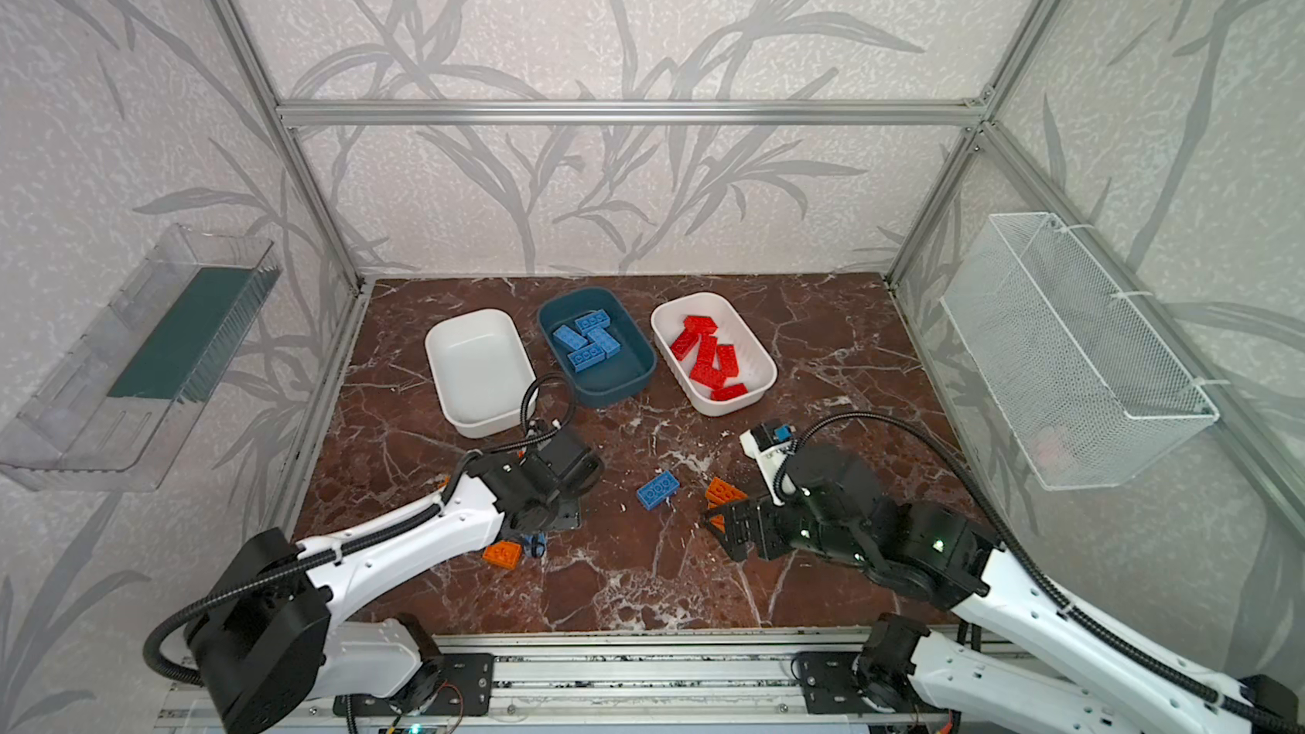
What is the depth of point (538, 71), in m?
0.928
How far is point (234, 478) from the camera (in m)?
0.887
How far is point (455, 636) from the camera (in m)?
0.800
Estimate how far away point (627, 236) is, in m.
1.195
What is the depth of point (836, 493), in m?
0.537
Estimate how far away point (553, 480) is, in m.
0.638
